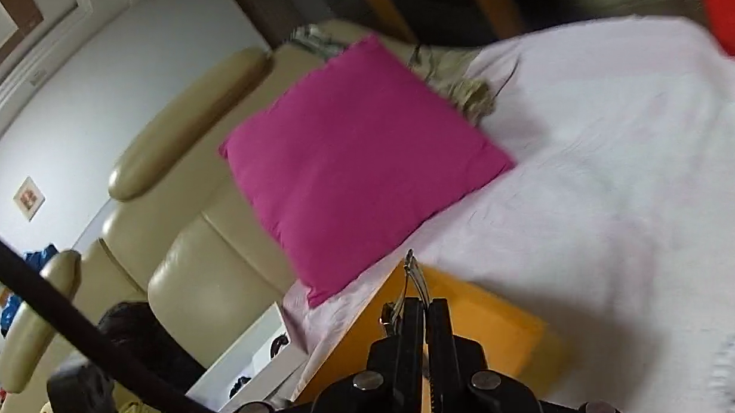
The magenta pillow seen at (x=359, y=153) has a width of 14 inches.
